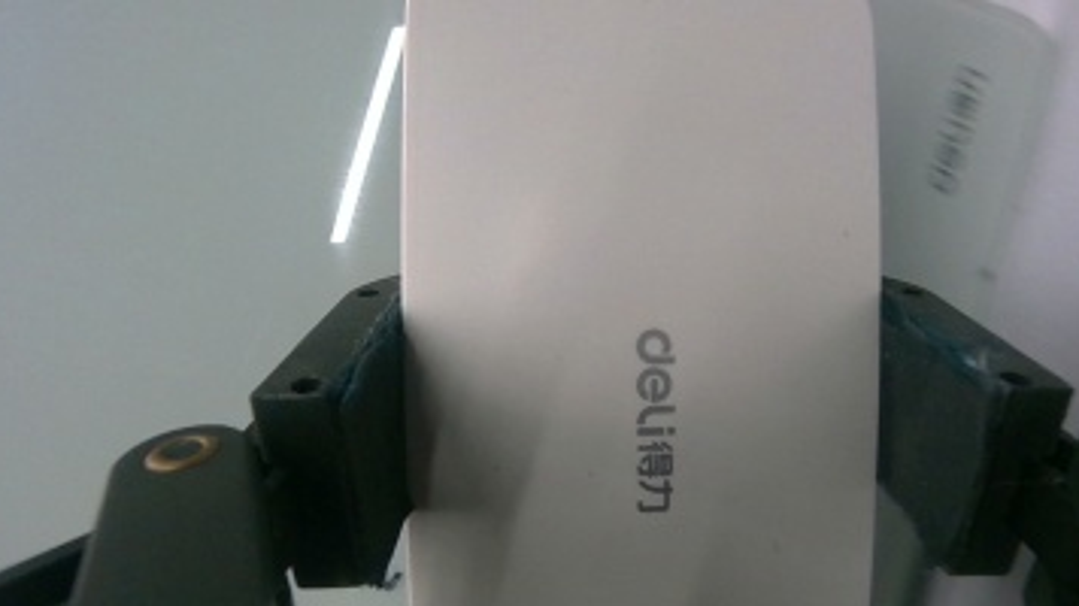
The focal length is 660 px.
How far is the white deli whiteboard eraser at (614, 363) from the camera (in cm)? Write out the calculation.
True size: about 6.2 cm
Endpoints: (410, 363), (877, 363)
Apparent size = 877 - 410 = 467 px
Distance from the camera = focal length * true size / apparent size = 660 * 6.2 / 467 = 8.8 cm
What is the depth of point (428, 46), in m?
0.086
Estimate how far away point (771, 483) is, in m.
0.088
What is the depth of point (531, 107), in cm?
8.5
